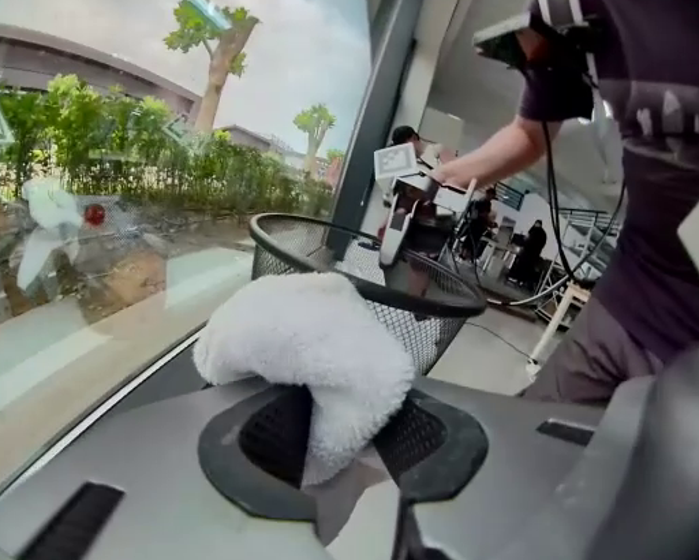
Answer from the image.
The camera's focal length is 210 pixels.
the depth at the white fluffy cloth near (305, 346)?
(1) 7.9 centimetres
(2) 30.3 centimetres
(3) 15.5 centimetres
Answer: 1
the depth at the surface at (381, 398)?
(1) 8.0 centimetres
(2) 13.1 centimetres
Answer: 1
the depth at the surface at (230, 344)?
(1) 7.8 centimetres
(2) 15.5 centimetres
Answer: 1
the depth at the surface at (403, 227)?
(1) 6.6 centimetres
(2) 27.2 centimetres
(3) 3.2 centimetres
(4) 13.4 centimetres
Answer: 2
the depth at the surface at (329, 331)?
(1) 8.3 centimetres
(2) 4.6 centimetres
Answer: 1
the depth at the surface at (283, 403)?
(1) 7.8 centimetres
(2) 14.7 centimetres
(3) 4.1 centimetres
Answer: 1
